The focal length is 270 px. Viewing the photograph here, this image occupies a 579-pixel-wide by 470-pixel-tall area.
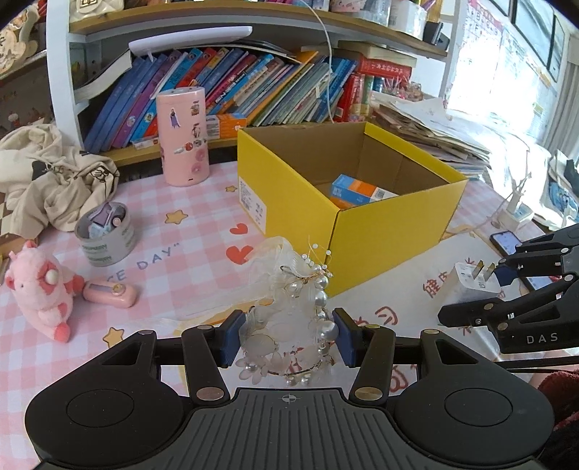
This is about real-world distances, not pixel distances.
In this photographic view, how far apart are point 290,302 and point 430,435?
3.82 inches

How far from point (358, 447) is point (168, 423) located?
1.61 inches

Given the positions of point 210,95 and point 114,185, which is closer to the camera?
point 114,185

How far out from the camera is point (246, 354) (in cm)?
12.5

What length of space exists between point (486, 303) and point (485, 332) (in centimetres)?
17.0

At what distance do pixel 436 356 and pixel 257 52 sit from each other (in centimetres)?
60.8

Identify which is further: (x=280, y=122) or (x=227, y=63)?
(x=280, y=122)

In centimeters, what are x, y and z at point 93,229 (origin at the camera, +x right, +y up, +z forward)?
(-24.9, 2.7, 27.4)

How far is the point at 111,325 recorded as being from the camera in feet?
0.752

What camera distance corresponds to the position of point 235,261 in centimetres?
31.6

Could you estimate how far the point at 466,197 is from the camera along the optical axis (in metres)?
0.528

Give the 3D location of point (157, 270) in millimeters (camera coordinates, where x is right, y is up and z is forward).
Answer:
(-159, -23, 293)

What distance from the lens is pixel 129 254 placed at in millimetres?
306

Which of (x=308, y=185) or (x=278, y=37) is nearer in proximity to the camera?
(x=308, y=185)

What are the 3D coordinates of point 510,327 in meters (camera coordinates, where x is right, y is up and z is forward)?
(0.123, -0.043, 0.111)

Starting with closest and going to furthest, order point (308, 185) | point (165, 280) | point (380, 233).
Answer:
1. point (308, 185)
2. point (380, 233)
3. point (165, 280)

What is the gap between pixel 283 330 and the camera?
12.9 cm

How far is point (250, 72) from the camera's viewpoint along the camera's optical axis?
480 mm

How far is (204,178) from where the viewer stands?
450 mm

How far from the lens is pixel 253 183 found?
334mm

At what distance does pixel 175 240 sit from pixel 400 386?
313 millimetres

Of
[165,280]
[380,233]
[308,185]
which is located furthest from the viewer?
[165,280]

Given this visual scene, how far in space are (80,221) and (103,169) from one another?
132 millimetres
